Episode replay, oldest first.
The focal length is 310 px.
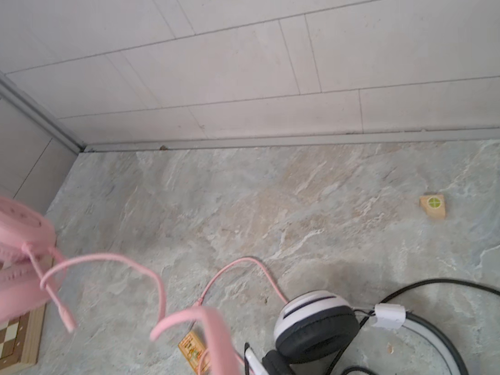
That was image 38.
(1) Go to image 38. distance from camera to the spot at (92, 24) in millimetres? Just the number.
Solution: 557
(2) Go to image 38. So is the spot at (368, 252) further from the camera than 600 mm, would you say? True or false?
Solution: false
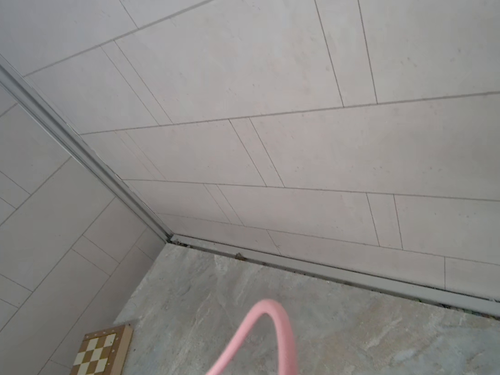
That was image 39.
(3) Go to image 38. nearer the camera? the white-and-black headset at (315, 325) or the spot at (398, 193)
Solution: white-and-black headset at (315, 325)
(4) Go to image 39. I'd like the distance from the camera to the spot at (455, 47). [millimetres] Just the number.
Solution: 248
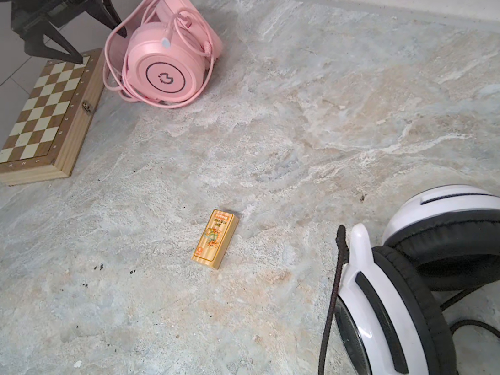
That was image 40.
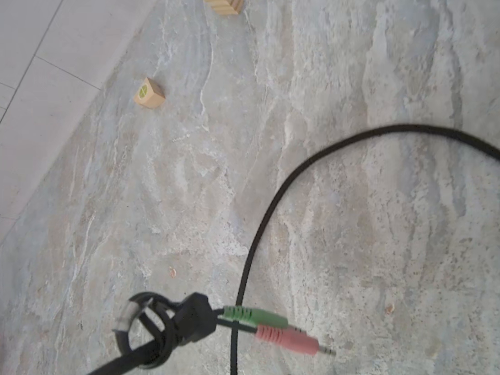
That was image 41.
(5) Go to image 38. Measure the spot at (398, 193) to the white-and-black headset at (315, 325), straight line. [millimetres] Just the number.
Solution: 242
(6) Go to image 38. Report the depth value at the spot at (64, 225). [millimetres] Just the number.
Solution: 714
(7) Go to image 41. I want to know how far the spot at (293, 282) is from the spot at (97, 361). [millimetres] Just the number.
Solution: 268
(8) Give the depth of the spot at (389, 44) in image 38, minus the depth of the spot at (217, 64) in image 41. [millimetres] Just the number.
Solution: 102
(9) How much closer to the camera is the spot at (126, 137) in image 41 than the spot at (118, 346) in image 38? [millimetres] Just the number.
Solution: 98
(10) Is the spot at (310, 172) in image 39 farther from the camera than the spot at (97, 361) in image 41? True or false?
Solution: true
